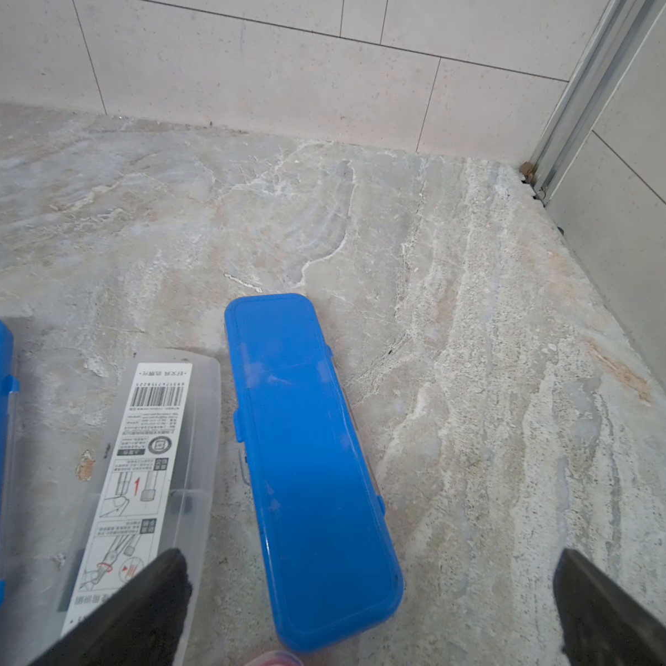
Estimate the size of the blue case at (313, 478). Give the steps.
True span ≈ 15.9 cm
Opposite edges: (277, 295), (346, 637)
Span in pixels = √((346 - 277)² + (637 - 295)²) = 349 px
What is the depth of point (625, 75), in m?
0.33
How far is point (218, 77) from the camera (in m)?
0.34
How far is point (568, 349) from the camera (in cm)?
26.9
